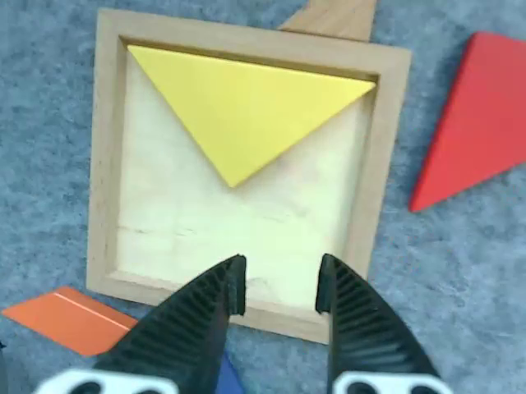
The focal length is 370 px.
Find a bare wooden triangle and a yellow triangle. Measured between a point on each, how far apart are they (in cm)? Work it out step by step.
Bare wooden triangle: pixel (336, 16), depth: about 13.4 cm
Yellow triangle: pixel (247, 107), depth: about 14.3 cm
Difference across the image: about 4.5 cm
Depth difference = 14.3 - 13.4 = 0.9 cm
Distance = sqrt(difference across the image^2 + depth difference^2) = sqrt(4.5^2 + 0.9^2) = 4.6 cm
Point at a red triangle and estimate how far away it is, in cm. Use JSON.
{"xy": [481, 115], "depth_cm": 13.2}
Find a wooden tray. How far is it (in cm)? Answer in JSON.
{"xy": [380, 164], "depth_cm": 14.0}
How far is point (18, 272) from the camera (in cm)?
18.4
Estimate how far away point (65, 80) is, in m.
0.161
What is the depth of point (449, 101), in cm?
13.5
